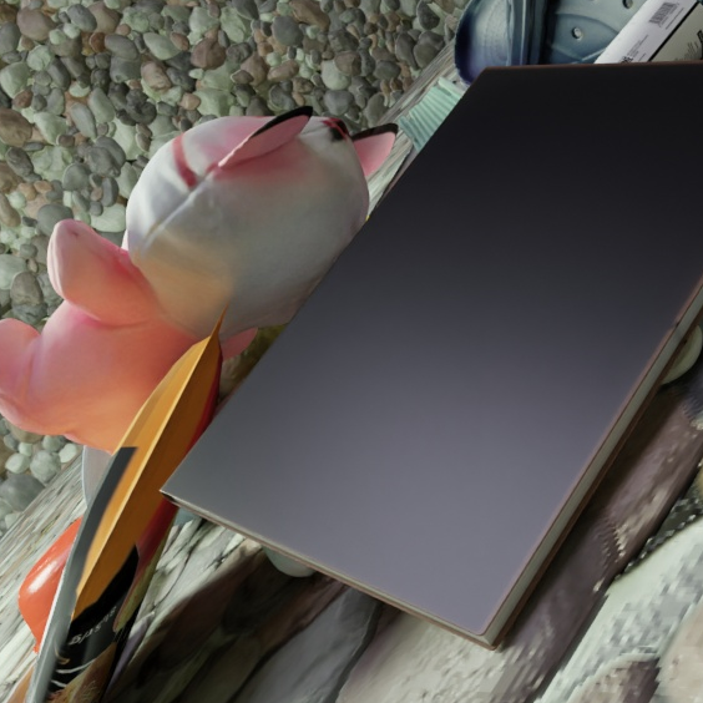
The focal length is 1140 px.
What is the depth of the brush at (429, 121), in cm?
40.3
